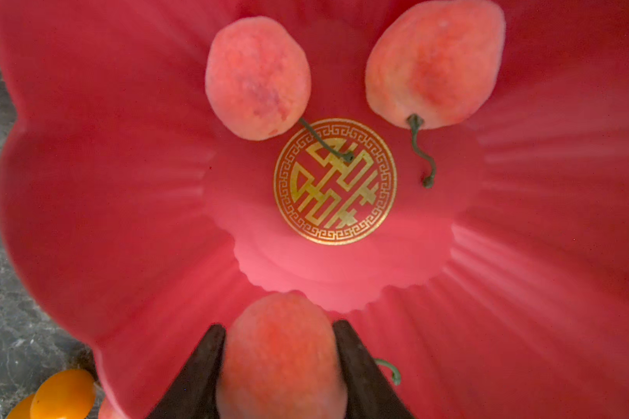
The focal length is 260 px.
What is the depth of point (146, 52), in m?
0.104
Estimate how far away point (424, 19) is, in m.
0.081
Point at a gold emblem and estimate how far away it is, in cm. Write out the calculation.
Position in the image: (334, 180)
Edges: (335, 117), (335, 245)
Span in the image = 245 - 117 = 128 px
True span ≈ 6.0 cm
Distance = focal length × true span / span in the image = 260 × 6.0 / 128 = 12.2 cm
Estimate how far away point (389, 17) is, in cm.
10.7
